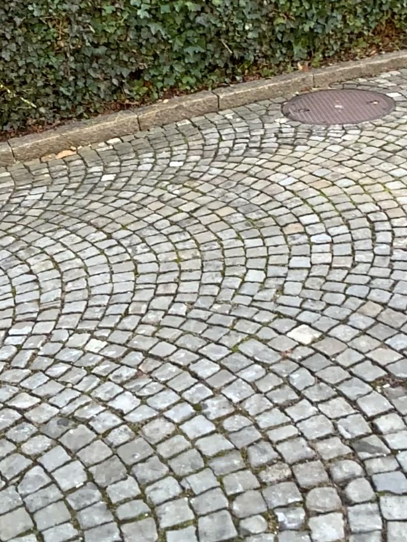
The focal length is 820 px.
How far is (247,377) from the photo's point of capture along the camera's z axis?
2930 mm

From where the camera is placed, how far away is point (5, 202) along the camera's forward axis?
4.57 m

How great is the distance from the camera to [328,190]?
4216 mm

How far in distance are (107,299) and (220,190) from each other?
113 cm

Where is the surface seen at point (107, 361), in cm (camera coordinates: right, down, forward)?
(-36, 33, 311)

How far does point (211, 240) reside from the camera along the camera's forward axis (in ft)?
12.7

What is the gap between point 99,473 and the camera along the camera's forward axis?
2.57 meters

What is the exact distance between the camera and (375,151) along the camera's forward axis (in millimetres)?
4612

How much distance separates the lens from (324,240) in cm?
375

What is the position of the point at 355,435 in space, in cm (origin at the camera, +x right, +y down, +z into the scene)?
(47, 50, 258)

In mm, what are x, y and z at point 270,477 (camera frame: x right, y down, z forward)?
(195, 595, 2458)

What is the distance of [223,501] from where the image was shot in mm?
2397

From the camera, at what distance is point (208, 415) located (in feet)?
9.06
